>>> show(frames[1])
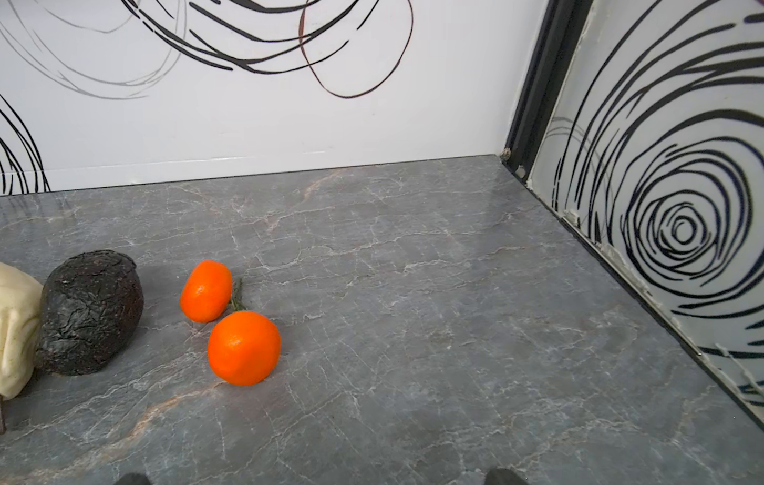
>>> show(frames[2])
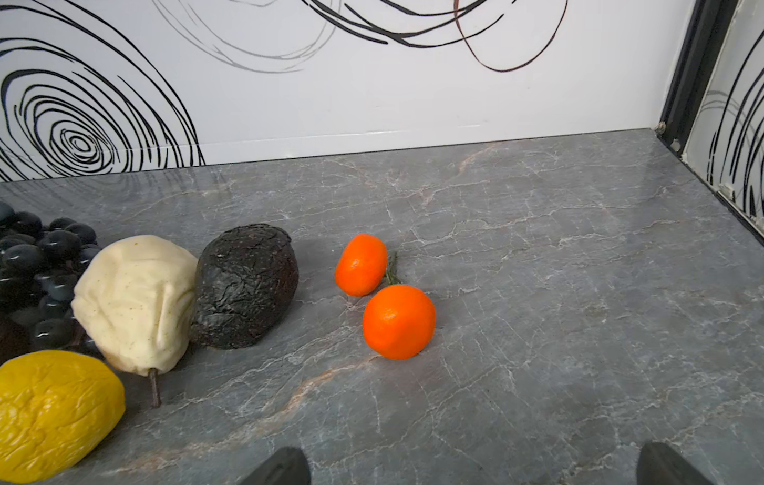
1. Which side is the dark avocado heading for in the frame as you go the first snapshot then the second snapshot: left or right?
Right
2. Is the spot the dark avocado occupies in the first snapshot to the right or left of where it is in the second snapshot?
Left
